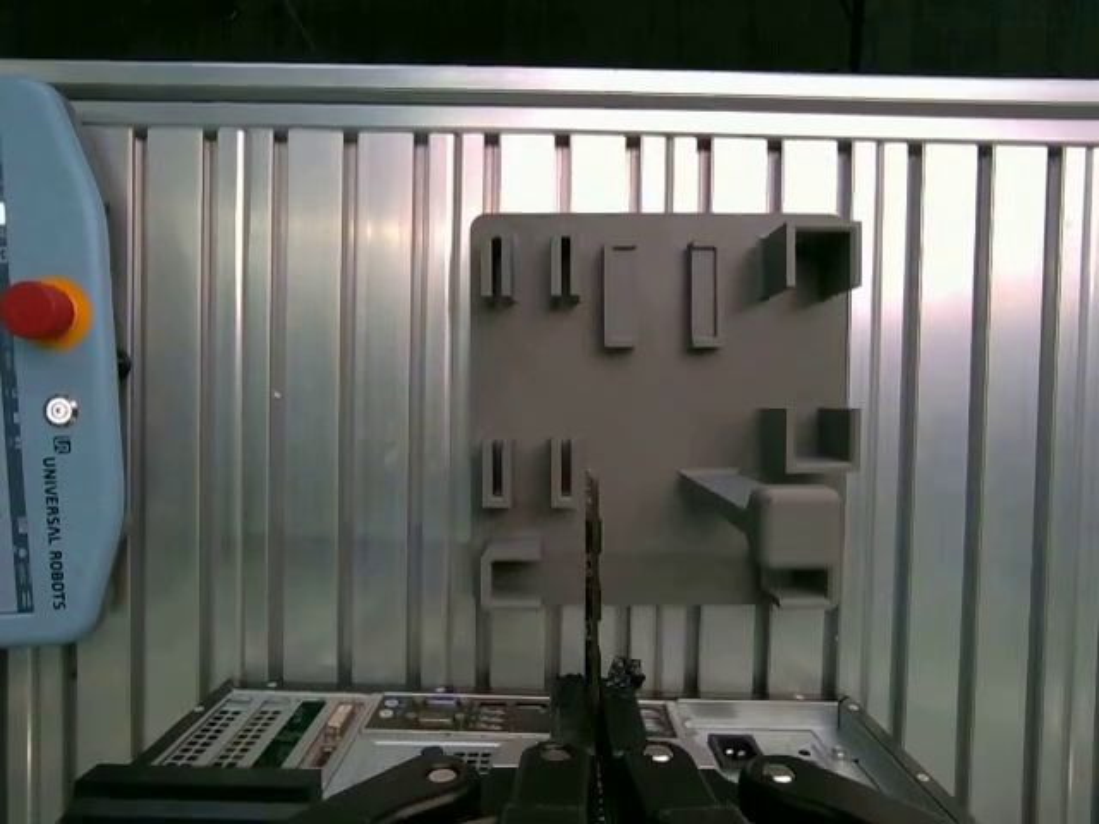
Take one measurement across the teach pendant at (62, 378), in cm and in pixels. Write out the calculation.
True size ≈ 28.0 cm
Endpoints: (62, 98), (62, 644)
Size in pixels = 644 - 98 = 546 px
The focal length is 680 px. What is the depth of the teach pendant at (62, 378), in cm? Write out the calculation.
Depth = focal length · true size / size in pixels = 680 · 28.0 / 546 = 34.9 cm
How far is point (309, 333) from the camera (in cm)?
37.8
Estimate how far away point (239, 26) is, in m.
1.17
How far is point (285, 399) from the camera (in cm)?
37.9
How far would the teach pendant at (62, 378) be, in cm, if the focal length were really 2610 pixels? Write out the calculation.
Depth = focal length · true size / size in pixels = 2610 · 28.0 / 546 = 133.8 cm
